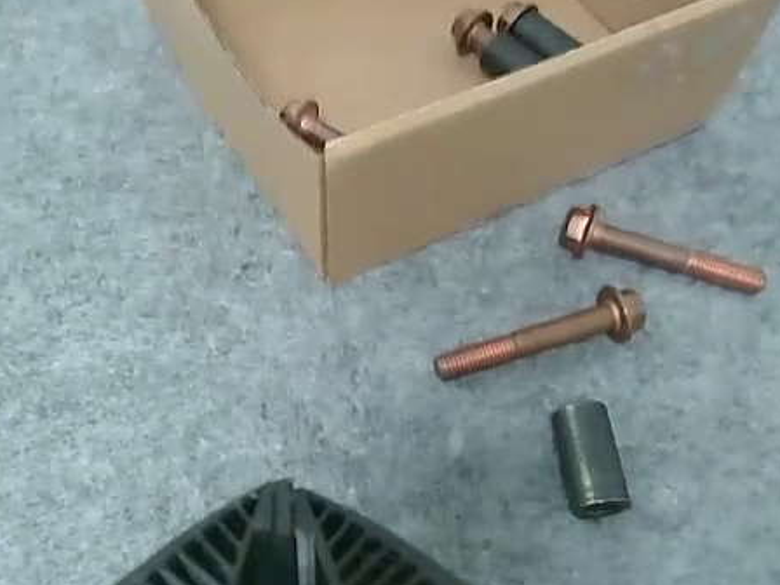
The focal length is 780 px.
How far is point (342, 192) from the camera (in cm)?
25.1
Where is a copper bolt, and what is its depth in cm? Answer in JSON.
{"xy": [615, 317], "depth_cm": 27.3}
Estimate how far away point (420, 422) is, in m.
0.27
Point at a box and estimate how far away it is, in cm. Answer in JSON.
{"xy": [444, 148], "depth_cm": 25.8}
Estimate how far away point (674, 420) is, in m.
0.27
